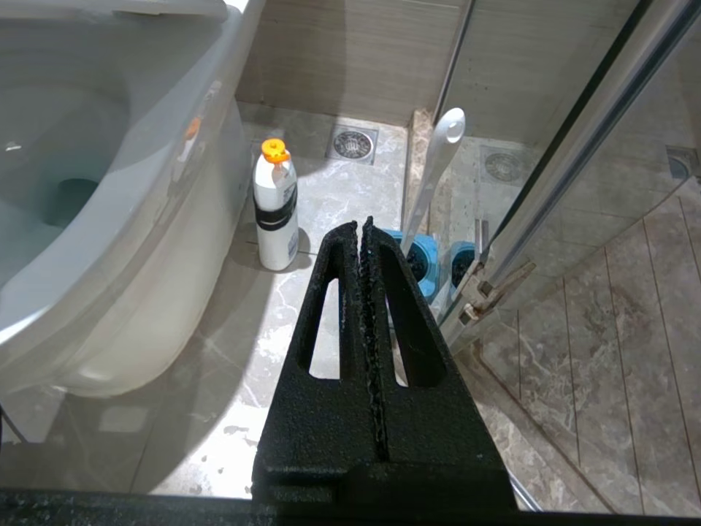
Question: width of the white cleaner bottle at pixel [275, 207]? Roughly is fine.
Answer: The estimated width of the white cleaner bottle at pixel [275, 207] is 6 cm.

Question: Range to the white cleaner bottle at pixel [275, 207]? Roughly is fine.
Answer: Relative to the camera, the white cleaner bottle at pixel [275, 207] sits at a depth of 64 cm.

